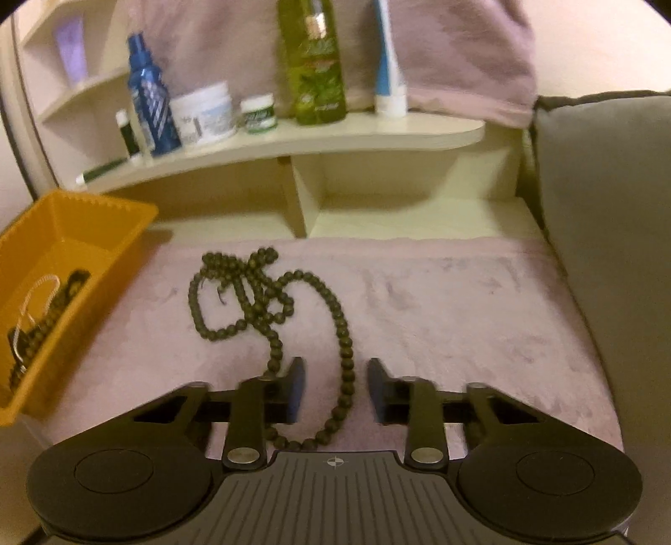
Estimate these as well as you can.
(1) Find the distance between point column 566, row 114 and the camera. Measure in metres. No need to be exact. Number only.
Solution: 0.18
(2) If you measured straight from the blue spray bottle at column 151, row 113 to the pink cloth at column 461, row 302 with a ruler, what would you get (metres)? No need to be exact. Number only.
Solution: 0.35
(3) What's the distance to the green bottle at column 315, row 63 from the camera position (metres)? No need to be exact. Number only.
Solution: 0.21
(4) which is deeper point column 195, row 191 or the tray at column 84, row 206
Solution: point column 195, row 191
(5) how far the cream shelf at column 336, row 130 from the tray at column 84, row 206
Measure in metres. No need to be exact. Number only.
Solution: 0.32
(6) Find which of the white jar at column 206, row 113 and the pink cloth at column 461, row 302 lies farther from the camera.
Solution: white jar
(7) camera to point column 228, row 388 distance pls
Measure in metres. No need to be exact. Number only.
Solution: 0.18
